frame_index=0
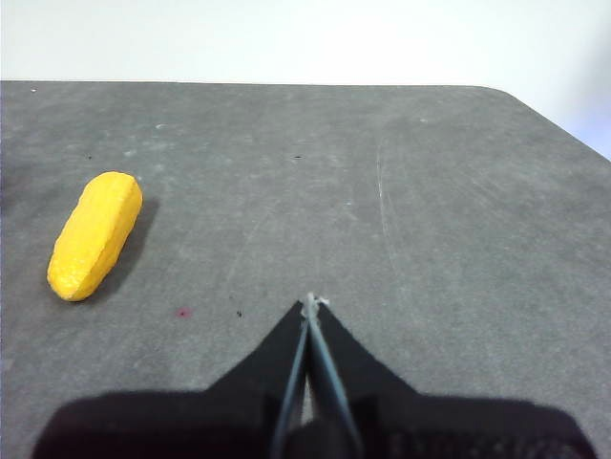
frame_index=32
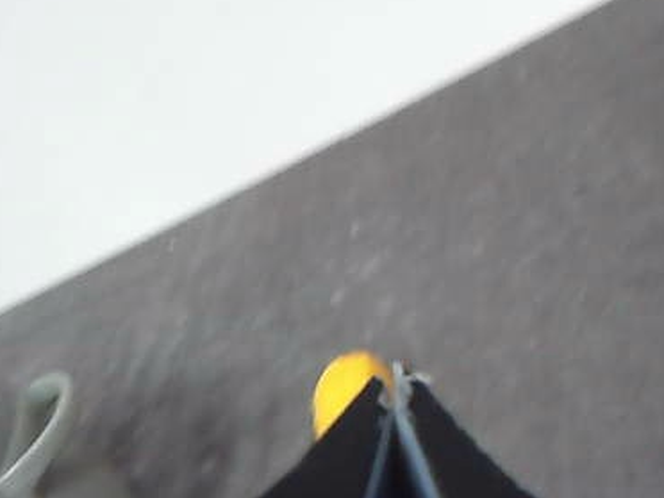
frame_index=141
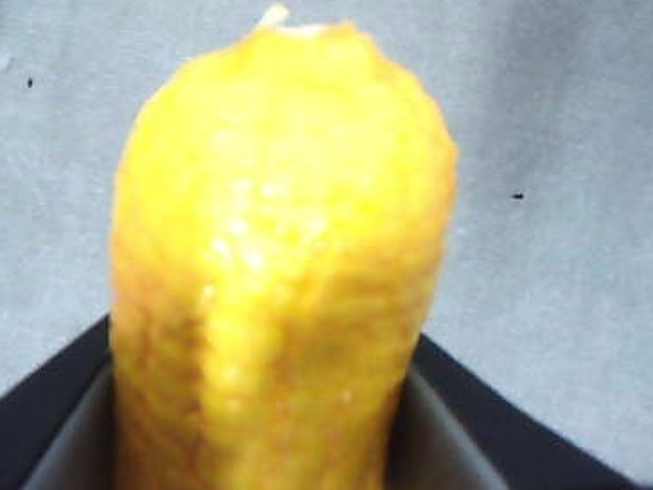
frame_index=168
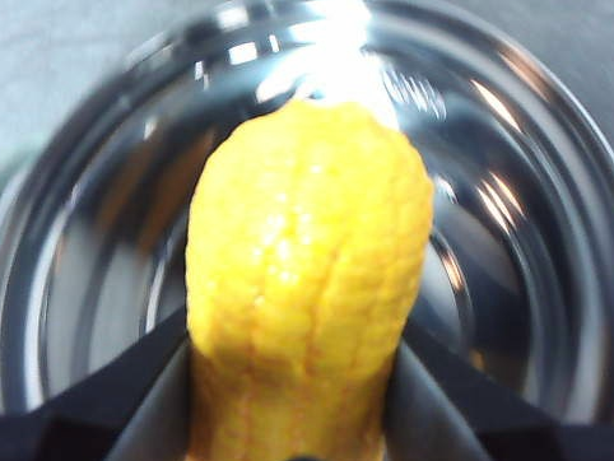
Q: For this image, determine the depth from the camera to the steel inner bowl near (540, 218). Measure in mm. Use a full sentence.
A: Looking through the camera, the steel inner bowl near (540, 218) is about 216 millimetres away.
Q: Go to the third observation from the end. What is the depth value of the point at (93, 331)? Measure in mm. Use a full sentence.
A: By my estimate, the point at (93, 331) is 757 millimetres from the camera.
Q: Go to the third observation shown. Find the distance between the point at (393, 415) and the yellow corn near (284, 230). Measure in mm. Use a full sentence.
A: The distance from the point at (393, 415) to the yellow corn near (284, 230) is 39 millimetres.
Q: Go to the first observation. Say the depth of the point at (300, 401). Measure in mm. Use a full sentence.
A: The camera sees the point at (300, 401) at a depth of 108 millimetres.
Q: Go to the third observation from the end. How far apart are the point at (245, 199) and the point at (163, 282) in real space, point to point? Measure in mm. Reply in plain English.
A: Straight-line distance, the point at (245, 199) to the point at (163, 282): 119 millimetres.
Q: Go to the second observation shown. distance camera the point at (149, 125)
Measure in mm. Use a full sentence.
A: In camera coordinates, the point at (149, 125) has a depth of 785 millimetres.
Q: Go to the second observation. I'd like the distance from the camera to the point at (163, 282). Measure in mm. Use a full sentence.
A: The distance between the lens and the point at (163, 282) is 759 millimetres.
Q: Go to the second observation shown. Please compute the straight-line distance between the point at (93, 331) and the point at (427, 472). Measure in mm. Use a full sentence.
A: The estimated distance from the point at (427, 472) to the point at (93, 331) is 701 millimetres.
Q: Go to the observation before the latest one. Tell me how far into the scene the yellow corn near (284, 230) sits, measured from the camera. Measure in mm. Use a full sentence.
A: The camera sees the yellow corn near (284, 230) at a depth of 85 millimetres.
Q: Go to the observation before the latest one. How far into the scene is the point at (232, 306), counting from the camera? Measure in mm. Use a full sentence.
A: The point at (232, 306) lies at roughly 86 millimetres from the camera.
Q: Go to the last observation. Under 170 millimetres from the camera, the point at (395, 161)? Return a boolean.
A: True
